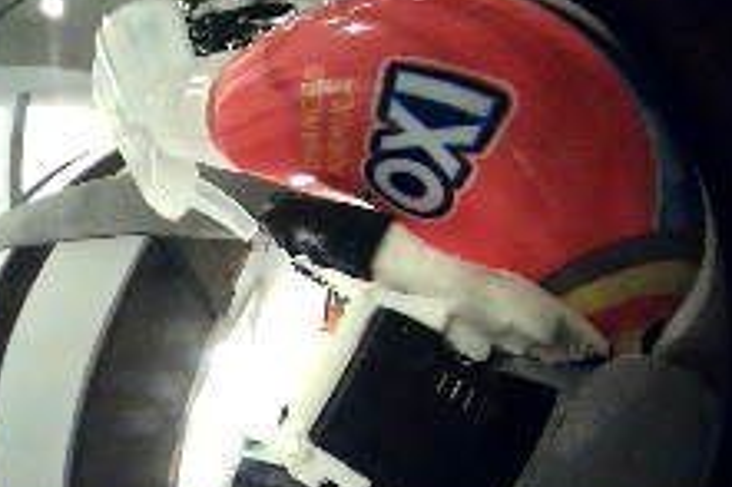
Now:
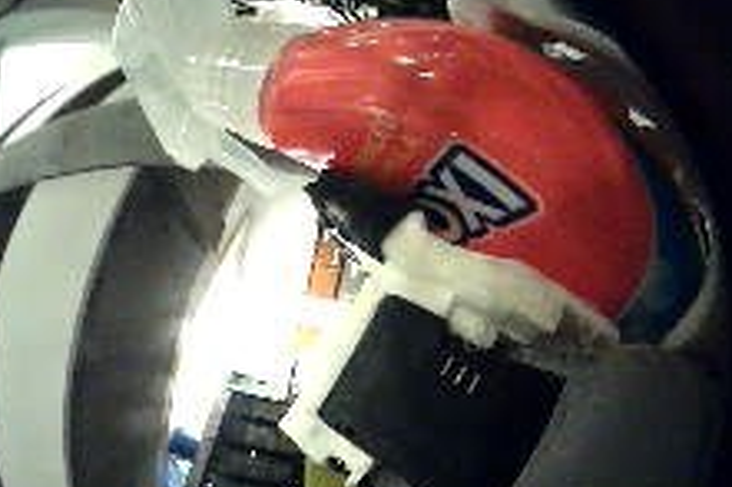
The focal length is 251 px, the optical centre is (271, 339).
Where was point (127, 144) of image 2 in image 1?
[139, 214]
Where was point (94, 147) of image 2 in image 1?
[111, 214]
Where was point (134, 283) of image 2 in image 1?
[144, 345]
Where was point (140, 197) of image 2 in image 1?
[151, 264]
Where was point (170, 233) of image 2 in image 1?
[180, 299]
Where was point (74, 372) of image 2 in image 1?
[79, 426]
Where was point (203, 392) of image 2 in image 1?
[213, 457]
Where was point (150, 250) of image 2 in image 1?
[161, 314]
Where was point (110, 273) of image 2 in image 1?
[121, 334]
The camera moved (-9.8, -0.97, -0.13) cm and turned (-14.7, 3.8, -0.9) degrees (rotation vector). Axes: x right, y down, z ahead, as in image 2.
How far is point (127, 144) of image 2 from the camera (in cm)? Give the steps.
Match in image 1: (139, 214)
Lens distortion: too large to triangulate
Estimated depth ≈ 146.7 cm
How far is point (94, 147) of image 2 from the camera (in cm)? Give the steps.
Match in image 1: (111, 214)
Lens distortion: too large to triangulate
Estimated depth ≈ 149.1 cm
